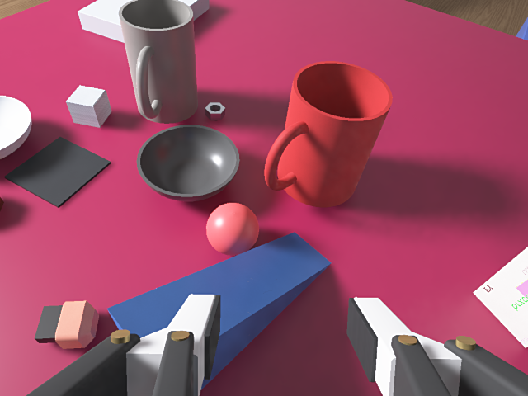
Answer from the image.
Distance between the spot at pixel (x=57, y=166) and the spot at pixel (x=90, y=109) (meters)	0.067 m
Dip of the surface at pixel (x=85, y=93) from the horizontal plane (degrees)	0 degrees
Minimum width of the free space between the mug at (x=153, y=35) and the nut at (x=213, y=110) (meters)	0.013 m
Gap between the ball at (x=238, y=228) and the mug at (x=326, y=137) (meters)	0.026 m
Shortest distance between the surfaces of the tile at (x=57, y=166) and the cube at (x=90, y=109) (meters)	0.025 m
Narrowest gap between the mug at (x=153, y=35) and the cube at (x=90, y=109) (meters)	0.028 m
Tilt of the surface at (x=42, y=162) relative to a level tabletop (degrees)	0 degrees
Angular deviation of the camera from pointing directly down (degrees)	40 degrees
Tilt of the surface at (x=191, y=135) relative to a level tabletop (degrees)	65 degrees
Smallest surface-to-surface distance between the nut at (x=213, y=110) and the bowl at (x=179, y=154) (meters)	0.047 m
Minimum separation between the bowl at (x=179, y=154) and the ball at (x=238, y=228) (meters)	0.017 m
